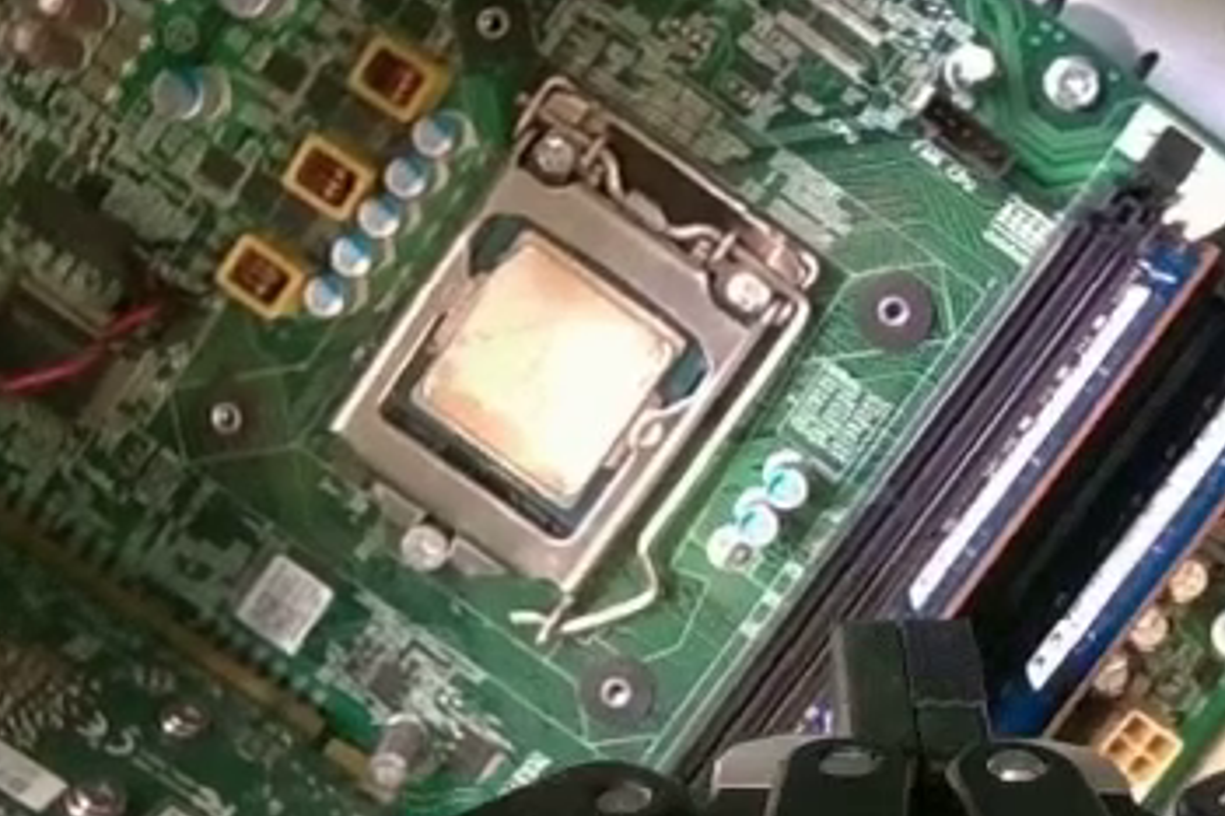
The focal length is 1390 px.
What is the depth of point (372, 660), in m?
0.221
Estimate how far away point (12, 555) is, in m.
0.209
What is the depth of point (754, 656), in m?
0.213
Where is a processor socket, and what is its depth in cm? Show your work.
Pixel: (607, 316)
Opposite edges: (454, 533), (695, 172)
Size in pixels = sqrt((695 - 454)^2 + (533 - 172)^2) = 434 px
True size ≈ 6.7 cm
Depth = focal length * true size / size in pixels = 1390 * 6.7 / 434 = 21.5 cm
